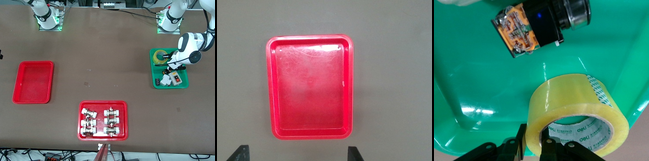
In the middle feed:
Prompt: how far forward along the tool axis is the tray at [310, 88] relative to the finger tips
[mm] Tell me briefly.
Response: Around 400 mm forward.

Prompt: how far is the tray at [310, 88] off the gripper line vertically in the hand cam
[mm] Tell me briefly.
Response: Should be 15 mm up.

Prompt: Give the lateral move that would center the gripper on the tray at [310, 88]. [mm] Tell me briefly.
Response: Roughly 12 mm to the right.

